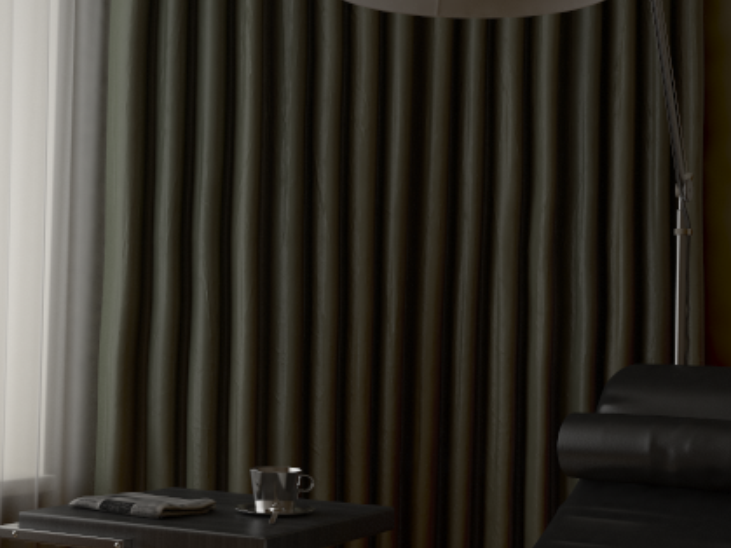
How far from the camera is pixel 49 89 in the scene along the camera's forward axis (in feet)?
12.0

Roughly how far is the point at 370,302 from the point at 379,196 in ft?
0.93

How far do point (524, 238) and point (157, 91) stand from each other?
1010 millimetres

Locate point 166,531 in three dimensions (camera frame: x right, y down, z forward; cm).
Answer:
(-34, 44, 263)

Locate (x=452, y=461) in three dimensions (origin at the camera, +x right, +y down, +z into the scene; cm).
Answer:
(22, 47, 391)

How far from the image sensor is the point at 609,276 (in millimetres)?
3922

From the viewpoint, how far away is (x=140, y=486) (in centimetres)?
378

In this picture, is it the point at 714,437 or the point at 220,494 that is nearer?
the point at 714,437

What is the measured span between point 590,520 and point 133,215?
1.37 meters

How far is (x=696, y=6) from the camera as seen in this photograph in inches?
156

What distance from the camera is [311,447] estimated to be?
12.4 ft

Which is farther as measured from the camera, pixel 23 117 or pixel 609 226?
pixel 609 226

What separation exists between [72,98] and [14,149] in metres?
0.20

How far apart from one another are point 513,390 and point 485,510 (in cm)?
32

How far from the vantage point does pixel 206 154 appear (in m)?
3.72

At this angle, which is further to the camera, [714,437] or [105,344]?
[105,344]

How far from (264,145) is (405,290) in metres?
0.52

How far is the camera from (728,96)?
4.15m

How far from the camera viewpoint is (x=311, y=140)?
3.82 meters

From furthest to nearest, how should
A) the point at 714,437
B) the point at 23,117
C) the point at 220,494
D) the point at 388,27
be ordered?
the point at 388,27 > the point at 23,117 > the point at 220,494 > the point at 714,437

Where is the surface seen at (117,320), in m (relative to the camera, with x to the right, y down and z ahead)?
(-0.60, 0.11, 3.70)

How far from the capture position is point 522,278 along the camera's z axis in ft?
13.1

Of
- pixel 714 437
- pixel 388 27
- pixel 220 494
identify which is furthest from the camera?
pixel 388 27
